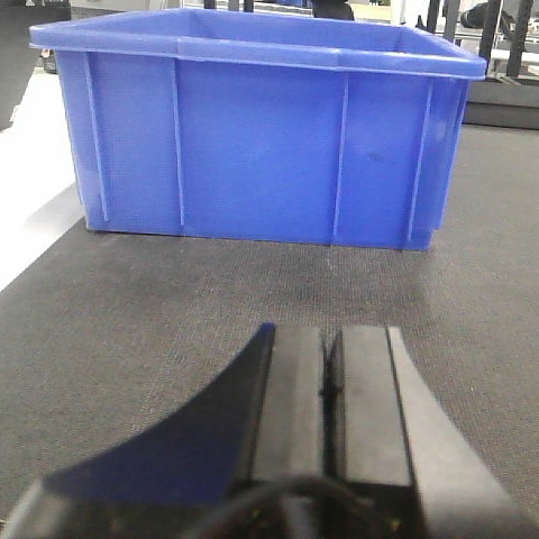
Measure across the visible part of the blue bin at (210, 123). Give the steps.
Physical size ≈ 32.0 cm
Edges: (67, 115), (457, 138)
Apparent size = √((457 − 67)² + (138 − 115)²) = 391 px
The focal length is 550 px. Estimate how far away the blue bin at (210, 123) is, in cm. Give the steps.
Depth = focal length × physical size ÷ apparent size = 550 × 32.0 ÷ 391 = 45.0 cm
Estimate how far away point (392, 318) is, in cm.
40.3
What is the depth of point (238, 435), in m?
0.074
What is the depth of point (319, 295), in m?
0.425
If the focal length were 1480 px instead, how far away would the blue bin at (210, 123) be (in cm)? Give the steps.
Depth = focal length × physical size ÷ apparent size = 1480 × 32.0 ÷ 391 = 121.1 cm
